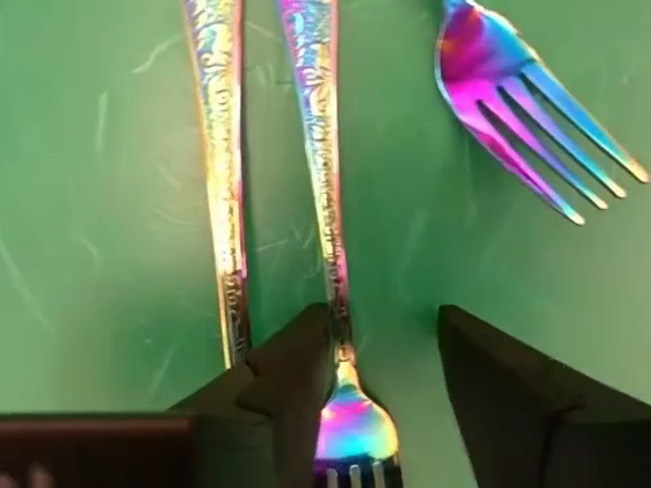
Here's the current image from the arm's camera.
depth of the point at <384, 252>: 9.8 cm
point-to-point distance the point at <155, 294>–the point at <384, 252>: 5.1 cm
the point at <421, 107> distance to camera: 9.4 cm
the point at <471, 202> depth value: 9.6 cm
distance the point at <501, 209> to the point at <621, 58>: 4.1 cm
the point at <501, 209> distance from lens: 9.7 cm
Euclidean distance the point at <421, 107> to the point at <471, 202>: 2.3 cm
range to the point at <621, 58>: 9.3 cm
